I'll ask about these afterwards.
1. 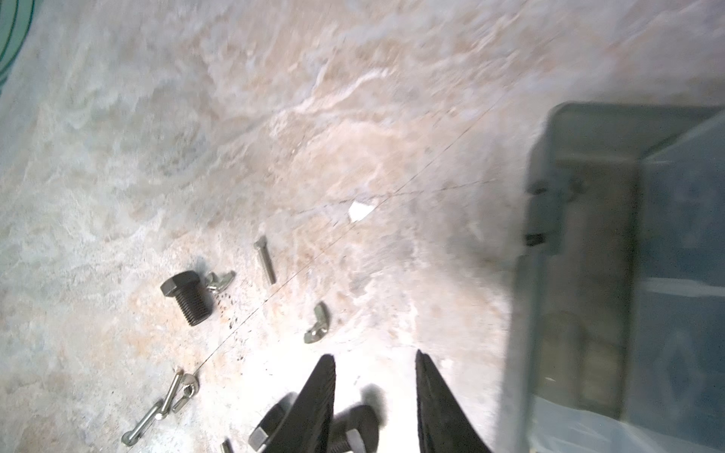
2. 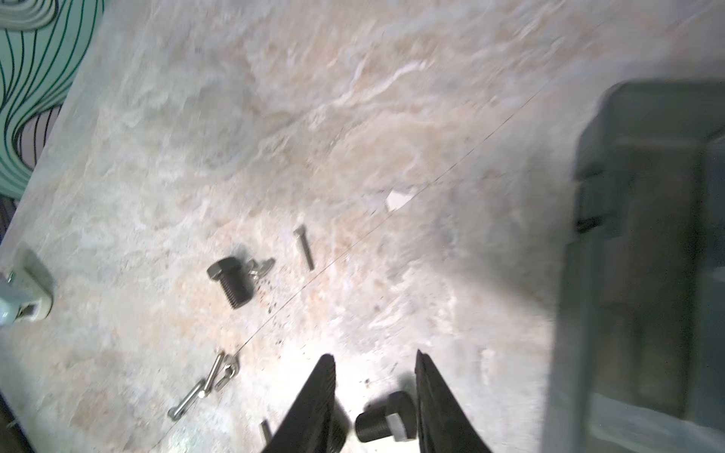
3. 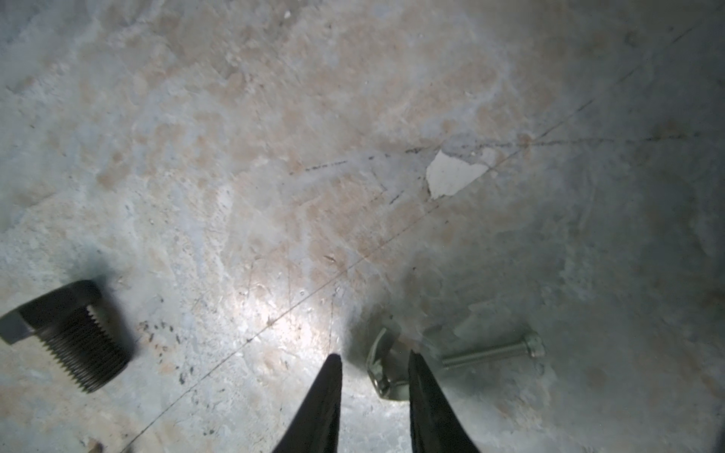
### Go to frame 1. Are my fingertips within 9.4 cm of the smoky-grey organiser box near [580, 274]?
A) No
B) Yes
A

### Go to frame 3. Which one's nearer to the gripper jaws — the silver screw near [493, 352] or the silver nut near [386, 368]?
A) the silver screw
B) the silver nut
B

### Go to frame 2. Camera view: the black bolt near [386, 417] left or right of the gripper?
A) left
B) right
B

